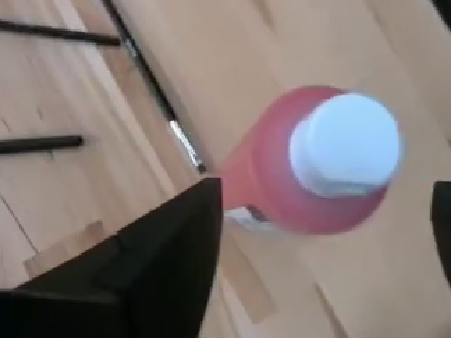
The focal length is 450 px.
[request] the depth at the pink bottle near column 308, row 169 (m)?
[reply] The depth of the pink bottle near column 308, row 169 is 0.127m.
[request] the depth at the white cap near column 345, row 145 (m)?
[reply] The depth of the white cap near column 345, row 145 is 0.121m.
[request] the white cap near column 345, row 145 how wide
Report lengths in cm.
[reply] To grasp the white cap near column 345, row 145, the gripper must open about 3.2cm.
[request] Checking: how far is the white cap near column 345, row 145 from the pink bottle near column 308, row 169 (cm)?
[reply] In the real scene, the white cap near column 345, row 145 and the pink bottle near column 308, row 169 are separated by 1.3cm, point to point.
